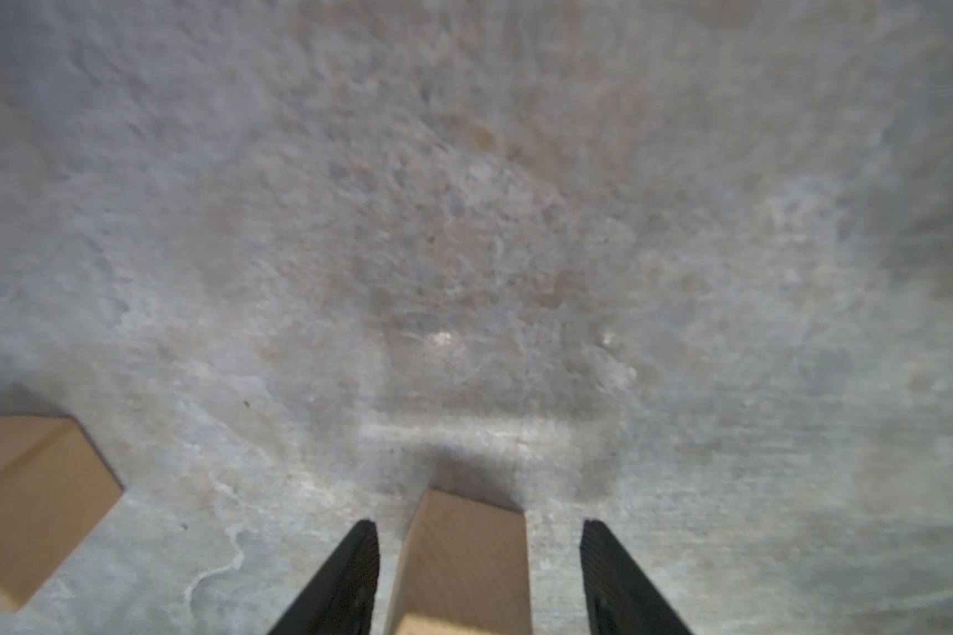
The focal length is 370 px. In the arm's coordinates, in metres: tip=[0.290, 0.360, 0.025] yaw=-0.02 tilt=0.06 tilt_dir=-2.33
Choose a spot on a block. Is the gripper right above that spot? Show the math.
Block: at (50, 490)
Spot straight below the gripper: (488, 540)
Error right in the image ~ -0.105 m
Error up in the image ~ 0.015 m
Image right, in the arm's axes = (cos(yaw), sin(yaw)) = (cos(-0.02), sin(-0.02)) = (1.000, -0.020)
Image up, in the arm's axes = (-sin(yaw), cos(yaw)) = (0.020, 1.000)
Move = error right * image right + error up * image up = -0.105 * (1.000, -0.020) + 0.015 * (0.020, 1.000) = (-0.105, 0.017) m
Goal = tip + move = (0.290, 0.360) + (-0.105, 0.017) = (0.185, 0.377) m
Distance to move = sqrt((-0.105)**2 + 0.017**2) = 0.106 m
Lined up (within 0.02 m)? 0.106 >= 0.02, so no
